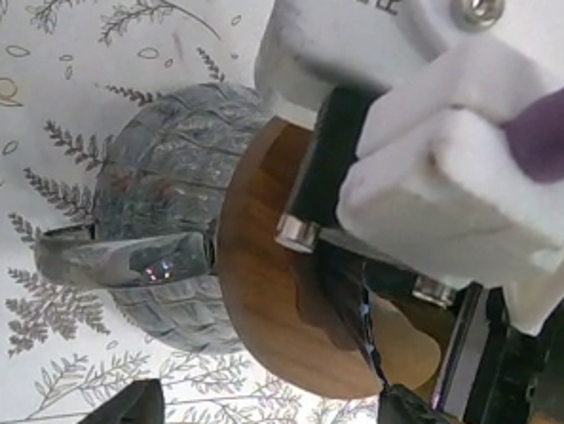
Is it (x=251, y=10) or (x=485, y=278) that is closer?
(x=485, y=278)

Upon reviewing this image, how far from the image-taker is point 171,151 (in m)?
0.28

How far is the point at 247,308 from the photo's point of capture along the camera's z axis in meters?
0.21

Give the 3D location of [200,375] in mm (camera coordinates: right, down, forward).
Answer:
(-37, 73, 326)

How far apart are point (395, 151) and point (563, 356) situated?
0.09m

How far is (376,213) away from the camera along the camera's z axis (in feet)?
0.23

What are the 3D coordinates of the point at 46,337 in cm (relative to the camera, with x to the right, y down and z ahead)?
(-9.3, 5.0, 28.8)

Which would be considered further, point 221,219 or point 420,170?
point 221,219

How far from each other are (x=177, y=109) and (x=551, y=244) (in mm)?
247

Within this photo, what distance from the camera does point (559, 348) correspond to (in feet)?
0.46

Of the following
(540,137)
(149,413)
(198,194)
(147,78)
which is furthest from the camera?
(147,78)

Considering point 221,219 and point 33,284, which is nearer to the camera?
point 221,219

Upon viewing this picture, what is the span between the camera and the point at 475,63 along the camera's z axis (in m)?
0.06

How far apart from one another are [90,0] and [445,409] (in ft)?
0.74

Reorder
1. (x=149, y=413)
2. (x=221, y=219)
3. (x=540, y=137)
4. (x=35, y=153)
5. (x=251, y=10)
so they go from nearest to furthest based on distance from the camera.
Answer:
(x=540, y=137)
(x=149, y=413)
(x=221, y=219)
(x=35, y=153)
(x=251, y=10)

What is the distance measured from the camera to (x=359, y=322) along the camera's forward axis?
195mm

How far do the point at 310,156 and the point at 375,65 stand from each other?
0.01 m

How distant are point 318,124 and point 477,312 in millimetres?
58

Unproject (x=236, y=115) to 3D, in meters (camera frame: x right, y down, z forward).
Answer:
(-0.017, -0.036, 0.286)

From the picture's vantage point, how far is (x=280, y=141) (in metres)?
0.21

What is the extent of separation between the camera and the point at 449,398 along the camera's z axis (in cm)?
12.9

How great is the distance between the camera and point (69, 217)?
29.2 centimetres

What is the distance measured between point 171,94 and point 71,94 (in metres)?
0.04
